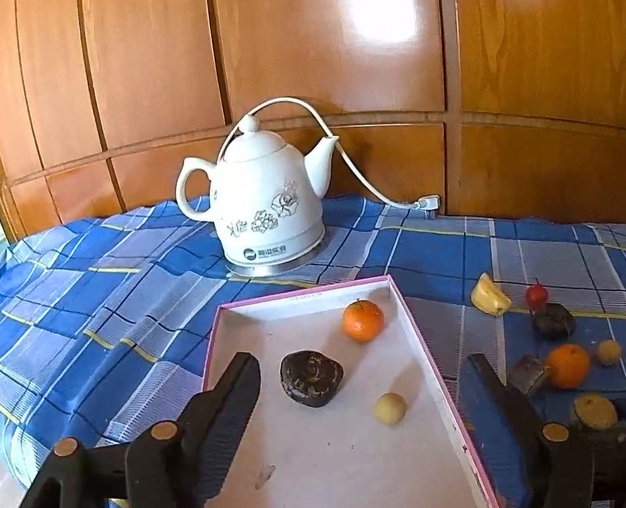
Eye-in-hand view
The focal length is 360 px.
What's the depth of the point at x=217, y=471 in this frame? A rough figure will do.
8 centimetres
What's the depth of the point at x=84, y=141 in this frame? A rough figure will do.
76 centimetres
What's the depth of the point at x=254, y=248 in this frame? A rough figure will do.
46 centimetres
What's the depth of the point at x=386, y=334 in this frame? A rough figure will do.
34 centimetres
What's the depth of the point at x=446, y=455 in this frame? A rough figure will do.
22 centimetres
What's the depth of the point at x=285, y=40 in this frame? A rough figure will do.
51 centimetres
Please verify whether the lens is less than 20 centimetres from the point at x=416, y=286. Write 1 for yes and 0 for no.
0
